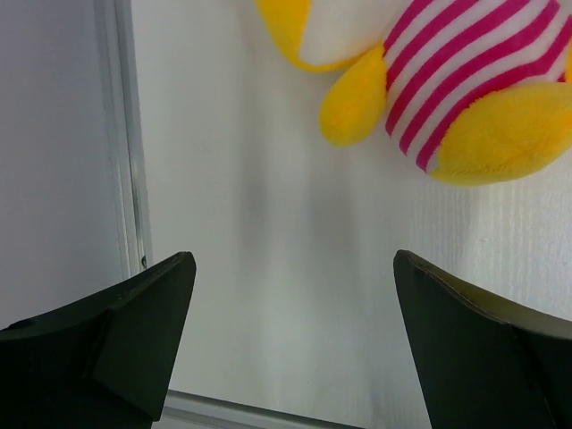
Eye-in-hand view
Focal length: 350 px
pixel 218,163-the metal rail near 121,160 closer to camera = pixel 218,163
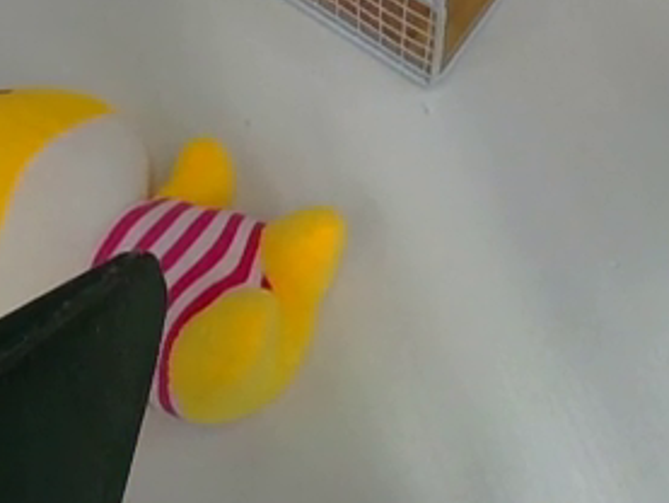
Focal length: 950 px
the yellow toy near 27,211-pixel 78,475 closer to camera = pixel 78,475
